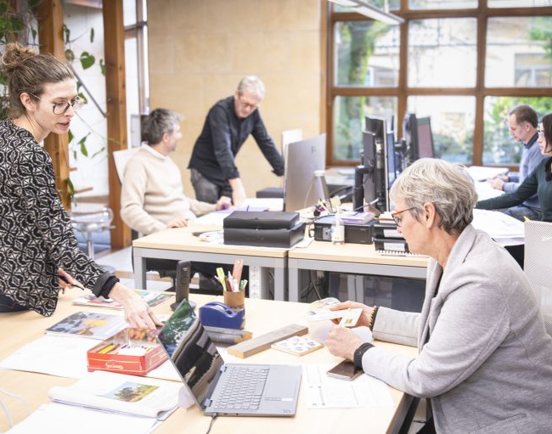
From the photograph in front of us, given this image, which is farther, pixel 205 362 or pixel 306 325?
pixel 306 325

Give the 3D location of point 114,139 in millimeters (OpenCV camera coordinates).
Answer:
(-1371, -655, 5787)

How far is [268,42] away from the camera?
20.9 feet

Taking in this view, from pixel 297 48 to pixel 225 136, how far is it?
6.56ft

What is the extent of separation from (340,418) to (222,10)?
5477 mm

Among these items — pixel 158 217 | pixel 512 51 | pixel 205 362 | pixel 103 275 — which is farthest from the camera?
pixel 512 51

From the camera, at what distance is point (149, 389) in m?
1.69

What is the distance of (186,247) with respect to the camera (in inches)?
130

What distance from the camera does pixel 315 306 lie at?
232cm

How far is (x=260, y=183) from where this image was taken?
21.6 ft

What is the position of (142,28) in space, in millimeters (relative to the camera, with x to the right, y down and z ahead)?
(-1391, -1961, 7094)

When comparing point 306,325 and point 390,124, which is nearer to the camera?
point 306,325

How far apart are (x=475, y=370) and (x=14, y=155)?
1454 mm

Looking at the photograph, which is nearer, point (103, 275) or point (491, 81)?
point (103, 275)

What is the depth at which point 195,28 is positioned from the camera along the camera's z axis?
21.5ft

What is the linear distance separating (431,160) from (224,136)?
2974 mm

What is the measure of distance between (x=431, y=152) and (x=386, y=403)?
162 inches

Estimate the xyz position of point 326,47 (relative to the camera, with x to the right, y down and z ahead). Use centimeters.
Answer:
(48, -161, 649)

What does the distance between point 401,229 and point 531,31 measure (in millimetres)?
4966

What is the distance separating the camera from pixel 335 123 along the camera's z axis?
21.8 ft

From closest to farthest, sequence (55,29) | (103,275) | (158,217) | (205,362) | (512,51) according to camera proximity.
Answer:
(205,362)
(103,275)
(158,217)
(55,29)
(512,51)

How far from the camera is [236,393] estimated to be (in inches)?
65.5

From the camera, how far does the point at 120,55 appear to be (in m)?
5.95
